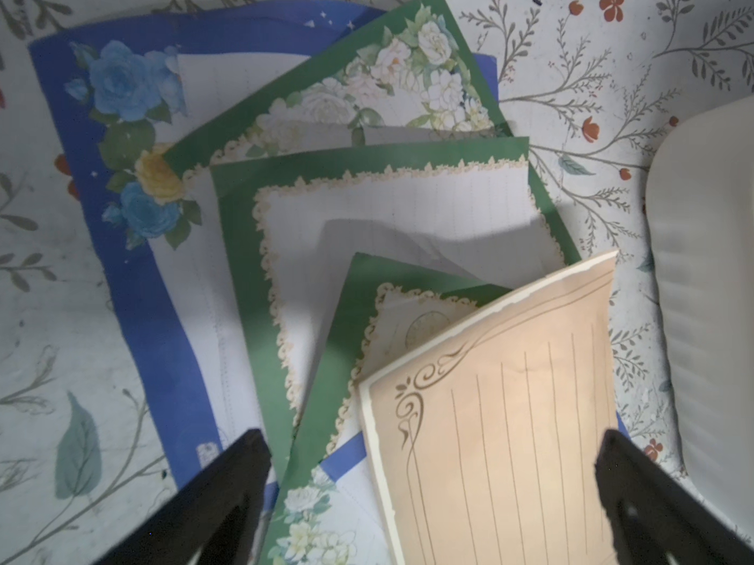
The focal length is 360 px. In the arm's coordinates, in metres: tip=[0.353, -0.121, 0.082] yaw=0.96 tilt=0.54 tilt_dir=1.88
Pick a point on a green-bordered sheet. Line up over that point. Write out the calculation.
Green-bordered sheet: pixel (401, 302)
Where the gripper would land: (396, 388)
Offset right in the picture ≈ 0.003 m
Offset up in the picture ≈ 0.027 m
Picture right, in the arm's axes = (cos(yaw), sin(yaw)) = (cos(0.96), sin(0.96)) = (0.574, 0.819)
Picture up, in the arm's axes = (-sin(yaw), cos(yaw)) = (-0.819, 0.574)
Move = offset right × picture right + offset up × picture up = 0.003 × (0.574, 0.819) + 0.027 × (-0.819, 0.574) = (-0.020, 0.018) m
Target = tip + move = (0.353, -0.121) + (-0.020, 0.018) = (0.333, -0.103) m
Length of the move = √((-0.020)² + 0.018²) = 0.027 m
Already lined up (within 0.02 m)? 0.027 ≥ 0.02, so no
